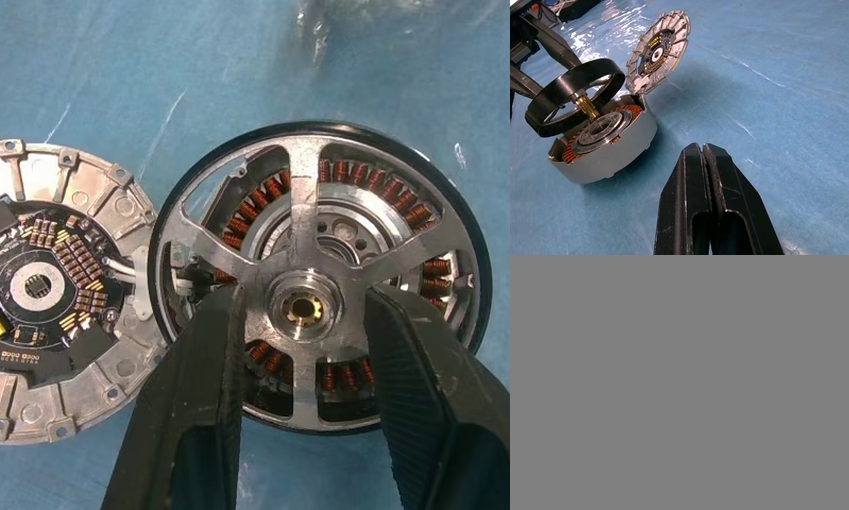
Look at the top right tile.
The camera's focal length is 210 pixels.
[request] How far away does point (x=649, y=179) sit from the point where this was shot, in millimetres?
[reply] approximately 176 mm
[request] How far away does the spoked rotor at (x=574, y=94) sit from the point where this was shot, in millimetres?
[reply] approximately 158 mm
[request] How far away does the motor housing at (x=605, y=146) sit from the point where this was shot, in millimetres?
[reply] approximately 152 mm
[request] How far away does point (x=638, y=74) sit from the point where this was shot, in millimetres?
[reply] approximately 216 mm
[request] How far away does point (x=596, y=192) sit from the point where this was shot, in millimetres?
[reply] approximately 188 mm
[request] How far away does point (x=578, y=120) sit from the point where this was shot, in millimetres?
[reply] approximately 192 mm
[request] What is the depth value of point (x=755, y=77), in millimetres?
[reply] approximately 218 mm
